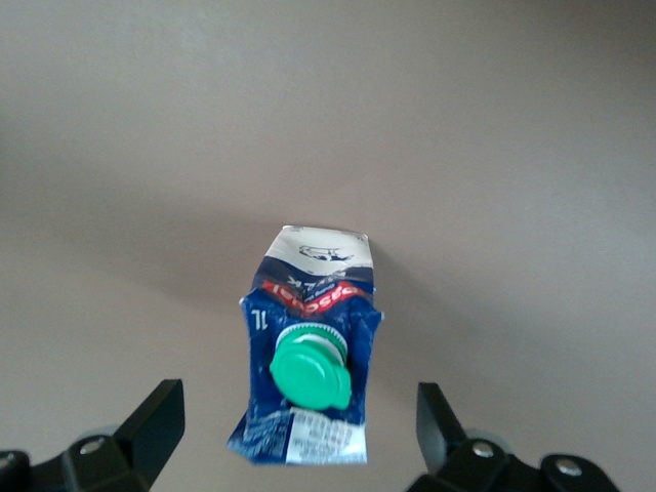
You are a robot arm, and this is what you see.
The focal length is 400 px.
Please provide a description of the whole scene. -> A crumpled blue and white carton with a green screw cap and red lettering lies on a plain, light greyish-beige surface. Two black gripper fingers with metal screws extend into view from the lower left and lower right, on either side of the carton. Soft shadows fall on the surface around it.
What's farther from the viewpoint: the surface at (611,16) or the milk at (309,306)? Tell me briefly. -> Farther: the surface at (611,16)
Camera distance of the green cap at (311,374)? Tell me briefly. -> 165 mm, roughly.
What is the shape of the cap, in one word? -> Round
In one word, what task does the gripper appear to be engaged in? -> Grasping
